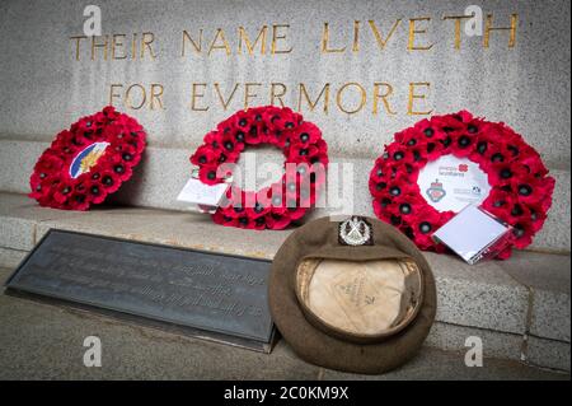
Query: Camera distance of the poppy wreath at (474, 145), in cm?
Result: 96.3 cm
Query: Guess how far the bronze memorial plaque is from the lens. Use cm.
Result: 82.2 cm
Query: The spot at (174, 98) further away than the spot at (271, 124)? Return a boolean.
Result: true
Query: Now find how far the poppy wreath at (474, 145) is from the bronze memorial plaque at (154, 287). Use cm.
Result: 75.6 cm
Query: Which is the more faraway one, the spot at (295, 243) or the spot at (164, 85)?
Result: the spot at (164, 85)
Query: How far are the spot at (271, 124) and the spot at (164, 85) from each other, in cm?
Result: 45.4 cm
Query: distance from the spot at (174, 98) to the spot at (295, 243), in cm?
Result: 82.3 cm
